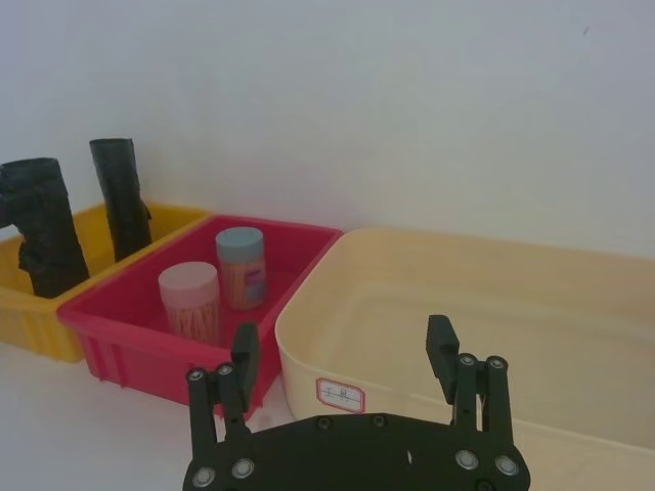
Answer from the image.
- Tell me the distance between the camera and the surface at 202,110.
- That's 491 millimetres.
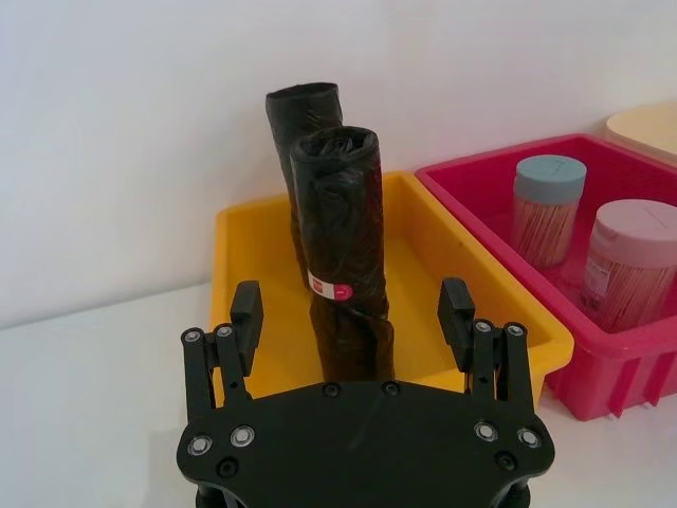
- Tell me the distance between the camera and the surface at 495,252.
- That's 266 millimetres.
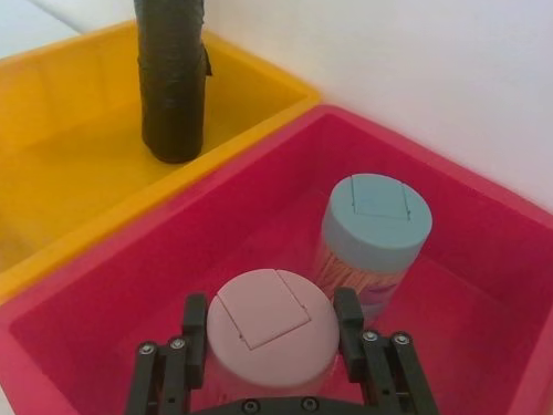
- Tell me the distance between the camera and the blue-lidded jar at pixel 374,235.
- That's 197 millimetres.
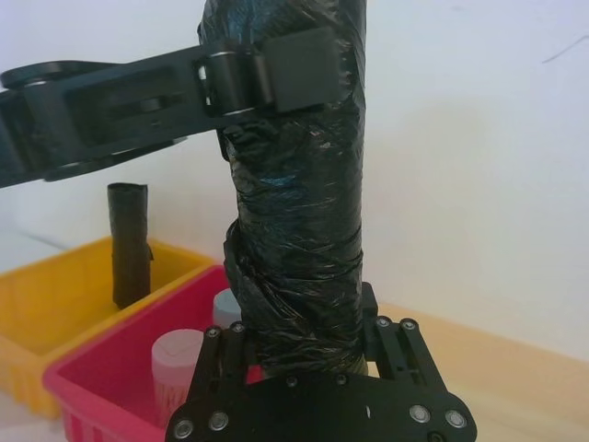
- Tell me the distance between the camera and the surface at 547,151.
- That's 324 millimetres.
